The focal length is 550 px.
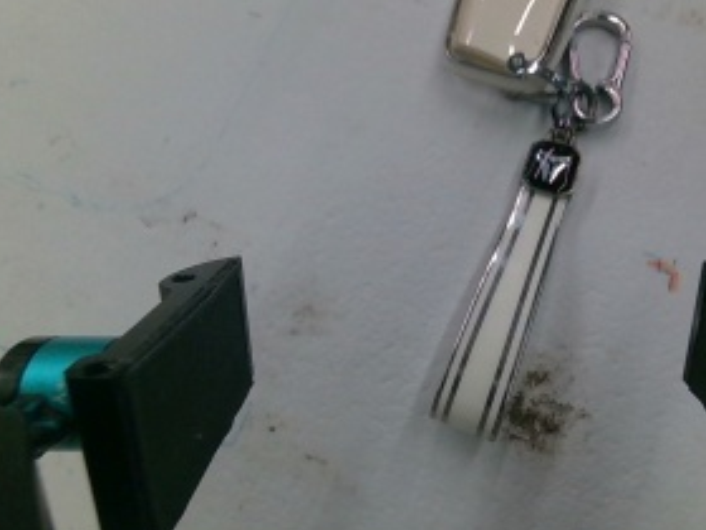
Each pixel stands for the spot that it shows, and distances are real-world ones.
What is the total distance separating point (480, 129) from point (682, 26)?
0.08m

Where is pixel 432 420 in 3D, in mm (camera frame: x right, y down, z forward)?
(23, 44, 154)

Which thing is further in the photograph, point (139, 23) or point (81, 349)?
point (139, 23)

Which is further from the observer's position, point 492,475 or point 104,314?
point 104,314

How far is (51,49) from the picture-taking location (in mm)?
230

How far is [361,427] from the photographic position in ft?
0.52

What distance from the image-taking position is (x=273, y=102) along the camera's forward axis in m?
0.20

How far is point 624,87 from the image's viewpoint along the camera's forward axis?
0.564ft

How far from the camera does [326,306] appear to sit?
17.1 centimetres

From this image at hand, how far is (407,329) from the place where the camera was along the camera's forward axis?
16.4cm

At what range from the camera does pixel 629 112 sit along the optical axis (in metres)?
0.17

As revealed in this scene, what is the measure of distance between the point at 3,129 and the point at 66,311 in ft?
0.27

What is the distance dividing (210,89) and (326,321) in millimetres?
100

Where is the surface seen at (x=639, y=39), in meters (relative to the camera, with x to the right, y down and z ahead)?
(0.098, -0.077, 0.176)

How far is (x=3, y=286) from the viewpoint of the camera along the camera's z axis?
199mm

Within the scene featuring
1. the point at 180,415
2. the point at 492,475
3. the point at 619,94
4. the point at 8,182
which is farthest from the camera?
the point at 8,182

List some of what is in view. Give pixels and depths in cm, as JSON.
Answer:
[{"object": "clip", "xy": [598, 64], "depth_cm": 17.7}, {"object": "cream key fob", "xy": [518, 16], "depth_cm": 17.3}]
